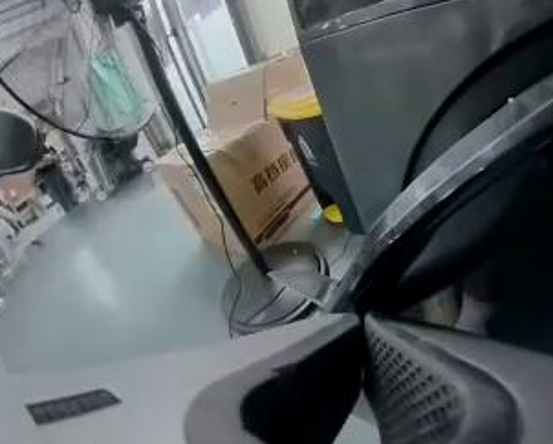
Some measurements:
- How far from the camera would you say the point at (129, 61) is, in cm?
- 309.9cm.
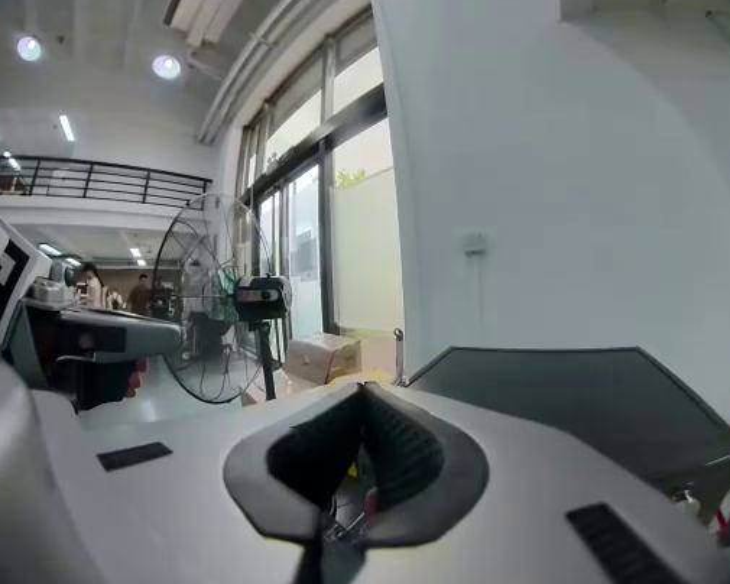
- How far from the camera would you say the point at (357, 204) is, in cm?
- 191.0cm.
